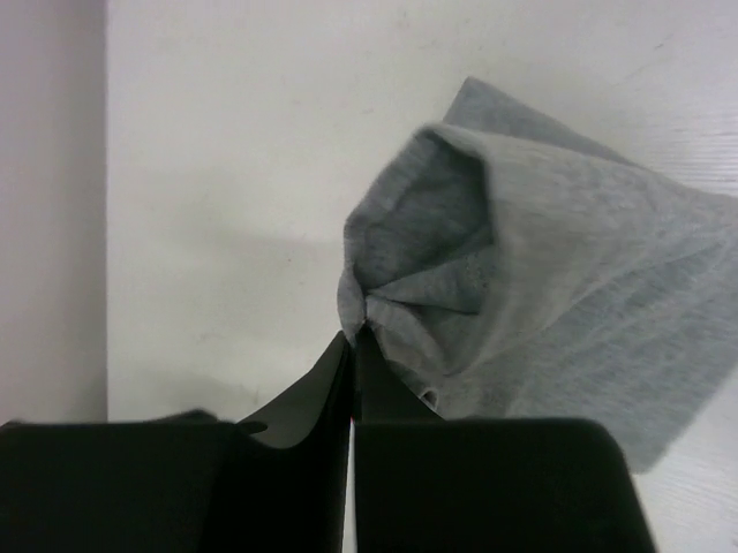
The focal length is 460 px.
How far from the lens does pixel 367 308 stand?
5.81 inches

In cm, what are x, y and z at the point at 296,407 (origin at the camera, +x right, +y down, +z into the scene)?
(-1.4, 2.4, 8.5)

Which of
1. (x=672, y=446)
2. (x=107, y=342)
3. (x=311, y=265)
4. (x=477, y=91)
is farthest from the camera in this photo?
(x=107, y=342)

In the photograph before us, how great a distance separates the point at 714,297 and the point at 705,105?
102 millimetres

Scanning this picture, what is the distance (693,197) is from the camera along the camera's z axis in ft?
0.770

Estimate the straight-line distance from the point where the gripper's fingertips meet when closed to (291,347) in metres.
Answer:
0.276

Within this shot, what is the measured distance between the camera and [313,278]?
15.51 inches

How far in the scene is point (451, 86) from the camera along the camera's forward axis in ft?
1.034

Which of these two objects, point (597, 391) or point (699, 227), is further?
point (597, 391)

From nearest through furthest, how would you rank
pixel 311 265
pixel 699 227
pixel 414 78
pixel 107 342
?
pixel 699 227 → pixel 414 78 → pixel 311 265 → pixel 107 342

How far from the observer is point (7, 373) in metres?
0.564

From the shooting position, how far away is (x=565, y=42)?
0.897 feet

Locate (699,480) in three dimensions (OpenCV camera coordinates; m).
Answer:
(0.182, 0.111, 0.248)

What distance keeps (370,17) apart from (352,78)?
0.047 m

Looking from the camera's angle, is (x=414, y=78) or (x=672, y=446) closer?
(x=672, y=446)

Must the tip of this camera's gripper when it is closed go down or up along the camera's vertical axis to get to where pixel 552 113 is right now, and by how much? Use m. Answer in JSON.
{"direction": "up", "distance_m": 0.123}

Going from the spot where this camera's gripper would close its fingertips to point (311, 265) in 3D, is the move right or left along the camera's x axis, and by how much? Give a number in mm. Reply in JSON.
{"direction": "left", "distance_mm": 46}

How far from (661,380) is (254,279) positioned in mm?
335

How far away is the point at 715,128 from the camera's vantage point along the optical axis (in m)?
0.236

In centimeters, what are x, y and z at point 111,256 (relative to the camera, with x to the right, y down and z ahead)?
(-33.8, -3.2, 58.5)

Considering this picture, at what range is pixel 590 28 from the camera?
26.5 centimetres

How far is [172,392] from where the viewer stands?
525 millimetres

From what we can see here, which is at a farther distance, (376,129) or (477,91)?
(376,129)

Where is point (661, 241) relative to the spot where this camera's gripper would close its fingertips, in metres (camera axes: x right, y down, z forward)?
(0.150, -0.039, 0.075)

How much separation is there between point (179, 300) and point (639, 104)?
0.461m

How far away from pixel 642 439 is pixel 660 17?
9.33 inches

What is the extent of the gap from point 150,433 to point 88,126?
2.369 feet
